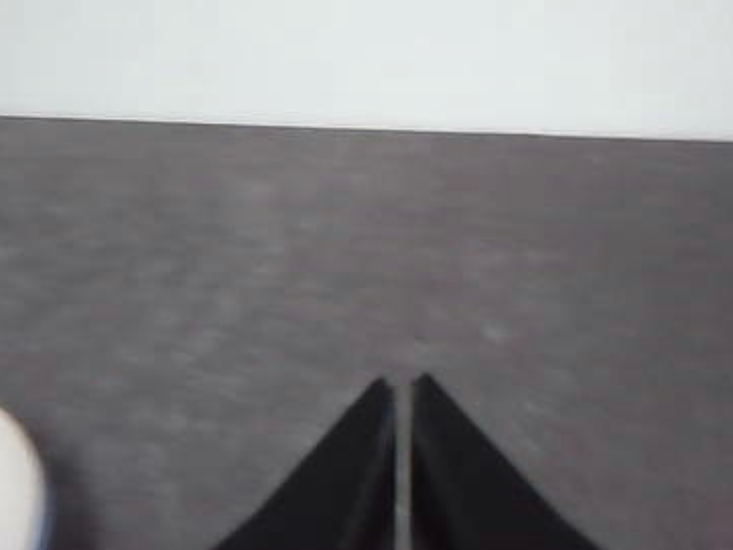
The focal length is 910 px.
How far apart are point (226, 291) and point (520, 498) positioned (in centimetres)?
47.9

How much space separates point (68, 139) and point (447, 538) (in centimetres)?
74.0

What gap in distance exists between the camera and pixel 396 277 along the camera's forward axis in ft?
1.843

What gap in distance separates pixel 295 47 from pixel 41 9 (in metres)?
0.218

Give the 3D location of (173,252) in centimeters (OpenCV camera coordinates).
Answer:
(-12.5, -1.5, 60.1)

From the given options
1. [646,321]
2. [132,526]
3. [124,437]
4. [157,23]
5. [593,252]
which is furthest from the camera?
[157,23]

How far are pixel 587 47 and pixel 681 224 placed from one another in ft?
0.553

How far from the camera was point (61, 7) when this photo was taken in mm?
752

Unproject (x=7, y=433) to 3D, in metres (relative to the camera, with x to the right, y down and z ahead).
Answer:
(-0.155, 0.067, 0.411)

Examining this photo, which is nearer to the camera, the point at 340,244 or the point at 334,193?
the point at 340,244

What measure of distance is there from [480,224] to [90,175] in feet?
1.013

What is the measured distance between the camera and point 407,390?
0.470m

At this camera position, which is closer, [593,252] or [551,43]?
[593,252]

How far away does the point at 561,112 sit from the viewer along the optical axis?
71.2 cm

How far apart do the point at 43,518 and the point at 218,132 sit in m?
0.448

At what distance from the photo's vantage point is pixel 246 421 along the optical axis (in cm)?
45.7

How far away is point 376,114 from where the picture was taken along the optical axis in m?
0.746

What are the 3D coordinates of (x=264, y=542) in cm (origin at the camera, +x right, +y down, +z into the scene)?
(-0.9, 2.4, 8.4)

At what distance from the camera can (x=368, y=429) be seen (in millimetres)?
107

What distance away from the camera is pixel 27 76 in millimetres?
794

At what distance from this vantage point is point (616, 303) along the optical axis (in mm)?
524

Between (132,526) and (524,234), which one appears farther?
(524,234)

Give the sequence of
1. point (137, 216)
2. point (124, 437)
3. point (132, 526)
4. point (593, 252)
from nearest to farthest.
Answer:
point (132, 526)
point (124, 437)
point (593, 252)
point (137, 216)
